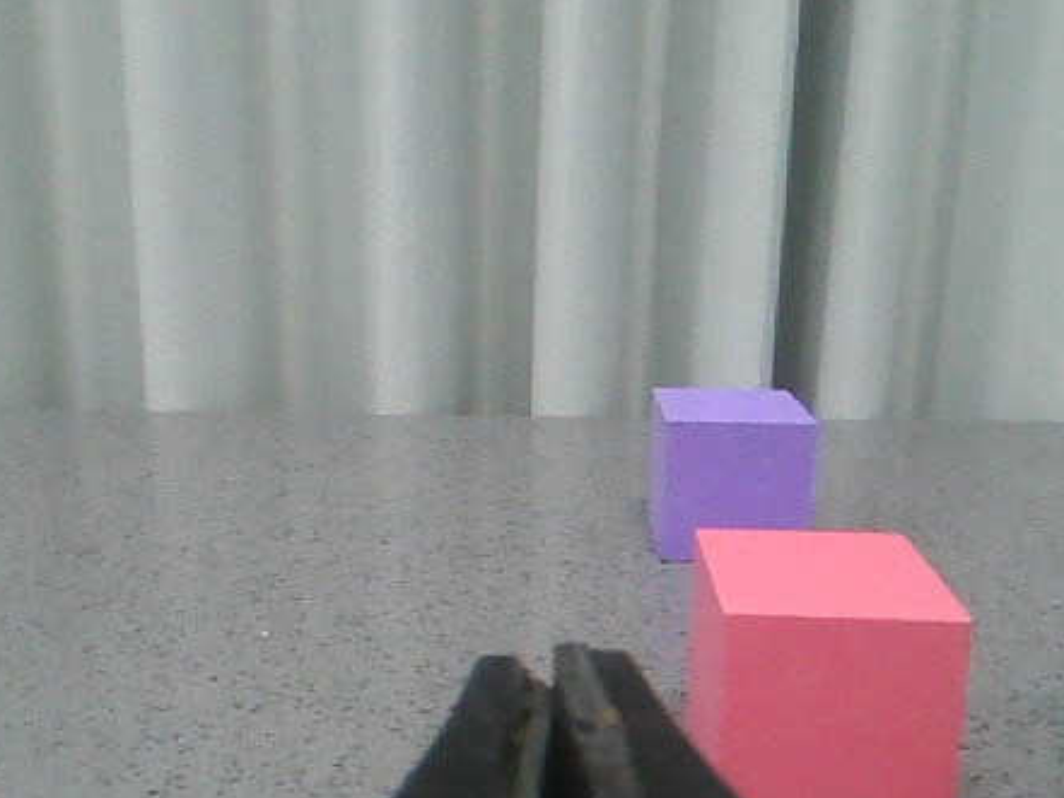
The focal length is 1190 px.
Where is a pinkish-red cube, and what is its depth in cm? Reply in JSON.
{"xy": [831, 637], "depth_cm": 28.9}
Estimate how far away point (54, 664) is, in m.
0.387
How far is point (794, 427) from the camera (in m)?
0.468
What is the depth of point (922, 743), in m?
0.297
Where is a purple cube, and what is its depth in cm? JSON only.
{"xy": [734, 449], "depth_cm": 47.1}
